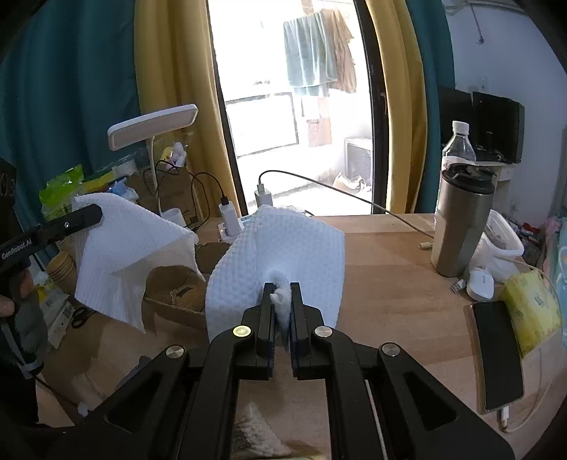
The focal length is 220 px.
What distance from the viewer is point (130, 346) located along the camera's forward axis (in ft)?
0.82

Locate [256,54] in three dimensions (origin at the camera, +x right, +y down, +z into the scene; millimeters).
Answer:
(-190, -1436, 1330)

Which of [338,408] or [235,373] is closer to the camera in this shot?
[338,408]

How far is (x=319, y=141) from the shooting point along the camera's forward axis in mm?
1722

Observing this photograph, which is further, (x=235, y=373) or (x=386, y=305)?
(x=386, y=305)

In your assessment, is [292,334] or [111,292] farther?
[111,292]

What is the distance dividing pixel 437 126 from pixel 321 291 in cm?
104.7

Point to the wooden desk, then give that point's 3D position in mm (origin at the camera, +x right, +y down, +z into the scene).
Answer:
[390,283], at (167, 79, 295)

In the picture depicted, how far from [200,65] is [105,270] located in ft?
1.75

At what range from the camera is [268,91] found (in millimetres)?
1529

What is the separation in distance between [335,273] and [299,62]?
1744mm

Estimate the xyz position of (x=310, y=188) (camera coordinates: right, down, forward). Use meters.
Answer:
(0.300, -0.428, 2.148)

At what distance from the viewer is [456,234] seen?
0.23 m

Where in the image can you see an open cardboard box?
[177, 286]

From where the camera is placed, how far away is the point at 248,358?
68mm

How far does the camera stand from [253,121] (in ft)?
5.79

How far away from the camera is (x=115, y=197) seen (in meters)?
0.17

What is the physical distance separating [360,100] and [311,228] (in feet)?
5.36

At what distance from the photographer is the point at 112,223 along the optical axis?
0.532 ft
